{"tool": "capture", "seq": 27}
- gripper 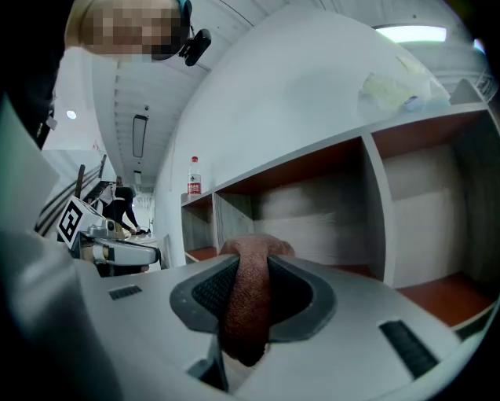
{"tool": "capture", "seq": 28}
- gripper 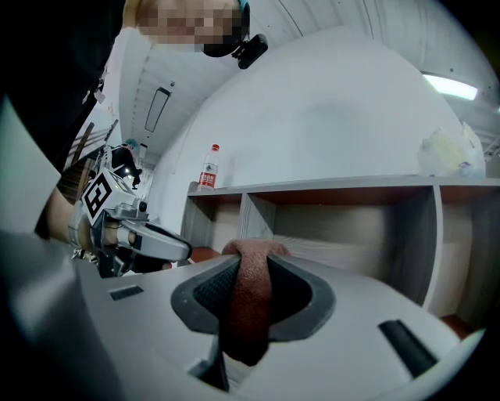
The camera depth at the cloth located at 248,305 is 82 millimetres.
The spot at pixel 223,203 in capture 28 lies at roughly 480 millimetres from the camera.
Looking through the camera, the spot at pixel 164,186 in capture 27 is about 1735 millimetres away.
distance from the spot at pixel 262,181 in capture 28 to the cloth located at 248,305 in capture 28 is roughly 345 millimetres
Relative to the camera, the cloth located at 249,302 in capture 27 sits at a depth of 89 millimetres.
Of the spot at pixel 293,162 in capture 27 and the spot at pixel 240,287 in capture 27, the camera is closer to the spot at pixel 240,287 in capture 27.
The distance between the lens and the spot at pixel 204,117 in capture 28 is 1085 millimetres.
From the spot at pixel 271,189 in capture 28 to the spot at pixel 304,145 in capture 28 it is 220 millimetres.
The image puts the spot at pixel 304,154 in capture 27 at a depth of 144 millimetres.
